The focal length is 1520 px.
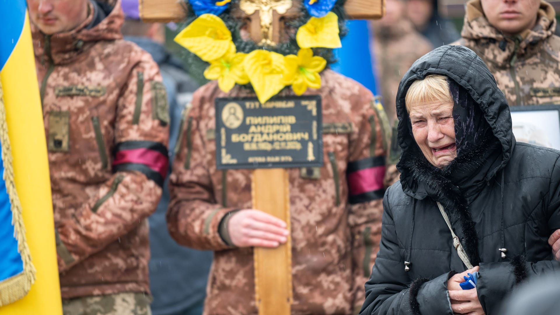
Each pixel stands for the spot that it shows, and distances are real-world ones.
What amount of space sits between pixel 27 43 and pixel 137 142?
1391mm

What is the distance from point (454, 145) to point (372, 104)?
3.00m

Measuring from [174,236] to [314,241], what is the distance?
31.6 inches

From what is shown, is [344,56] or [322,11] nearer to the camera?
[322,11]

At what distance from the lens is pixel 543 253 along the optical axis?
4875 millimetres

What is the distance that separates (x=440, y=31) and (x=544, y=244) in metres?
9.33

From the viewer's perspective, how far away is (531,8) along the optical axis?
773 centimetres

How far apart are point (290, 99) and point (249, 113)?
213mm

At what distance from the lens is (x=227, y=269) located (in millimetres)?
7996

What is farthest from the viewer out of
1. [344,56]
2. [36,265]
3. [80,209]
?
[344,56]

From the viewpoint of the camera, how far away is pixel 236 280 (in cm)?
795

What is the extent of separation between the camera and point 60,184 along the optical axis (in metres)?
8.09

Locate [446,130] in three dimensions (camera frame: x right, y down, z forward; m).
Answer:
(0.56, -0.09, 5.13)

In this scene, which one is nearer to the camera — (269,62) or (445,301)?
(445,301)

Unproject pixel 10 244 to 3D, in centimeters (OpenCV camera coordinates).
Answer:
(-109, 35, 615)

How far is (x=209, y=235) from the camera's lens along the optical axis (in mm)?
7797

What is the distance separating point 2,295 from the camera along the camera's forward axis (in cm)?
604

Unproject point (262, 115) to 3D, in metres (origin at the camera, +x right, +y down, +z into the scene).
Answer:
(-0.09, -0.20, 7.35)

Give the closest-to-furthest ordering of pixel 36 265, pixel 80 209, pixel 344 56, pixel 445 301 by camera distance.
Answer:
pixel 445 301 → pixel 36 265 → pixel 80 209 → pixel 344 56

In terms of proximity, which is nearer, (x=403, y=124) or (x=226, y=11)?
(x=403, y=124)

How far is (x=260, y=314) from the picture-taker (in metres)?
7.35

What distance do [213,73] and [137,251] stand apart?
1308 mm

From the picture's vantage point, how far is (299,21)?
747 centimetres
